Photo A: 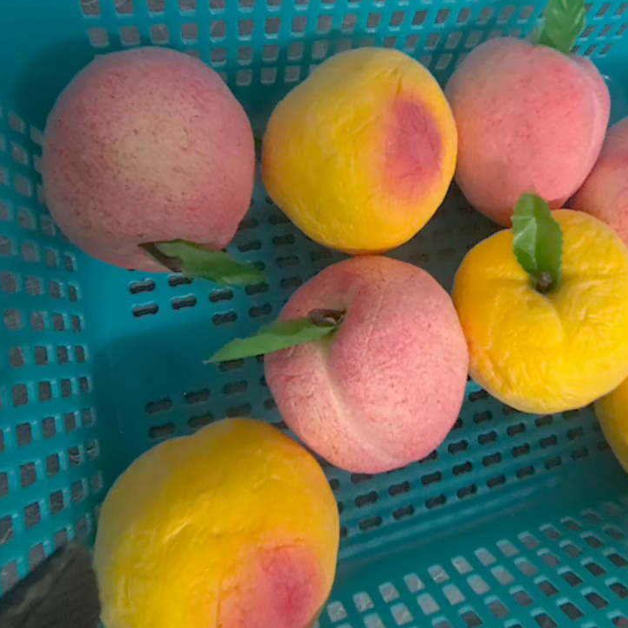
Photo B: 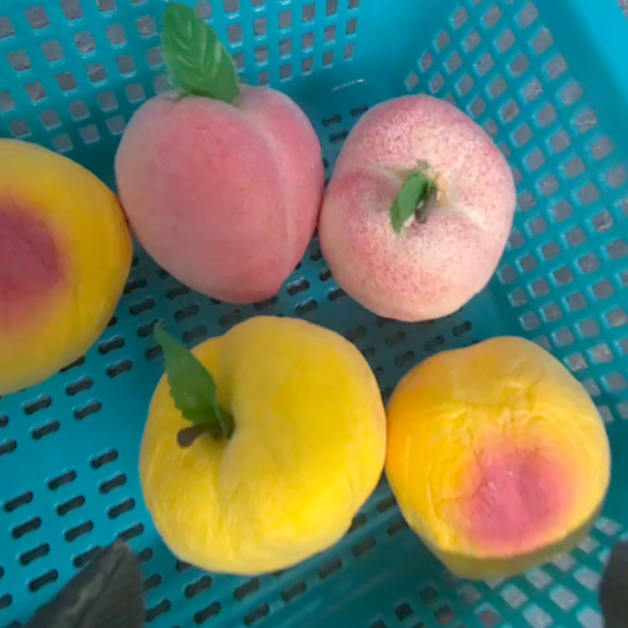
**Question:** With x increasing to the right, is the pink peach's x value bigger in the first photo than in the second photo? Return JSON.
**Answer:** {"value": "no"}

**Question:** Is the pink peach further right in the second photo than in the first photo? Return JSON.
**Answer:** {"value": "yes"}

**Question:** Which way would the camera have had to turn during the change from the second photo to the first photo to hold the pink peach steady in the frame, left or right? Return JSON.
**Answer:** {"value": "left"}

